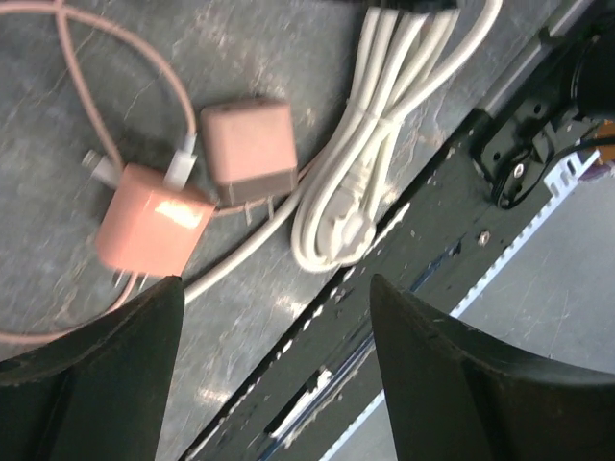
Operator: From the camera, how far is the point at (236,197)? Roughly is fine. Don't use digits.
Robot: Twenty centimetres.
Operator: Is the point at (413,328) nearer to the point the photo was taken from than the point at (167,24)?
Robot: Yes.
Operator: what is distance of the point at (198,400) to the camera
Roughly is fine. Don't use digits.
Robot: Twenty-eight centimetres.
